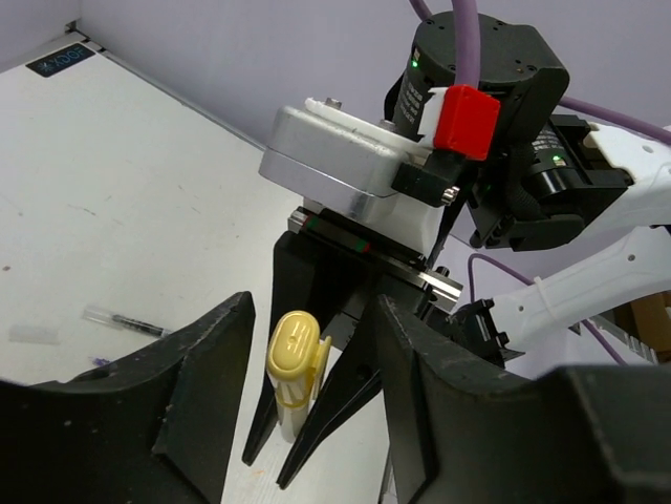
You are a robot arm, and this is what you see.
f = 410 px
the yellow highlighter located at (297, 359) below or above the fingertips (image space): below
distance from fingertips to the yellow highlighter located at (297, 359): 2.9 centimetres
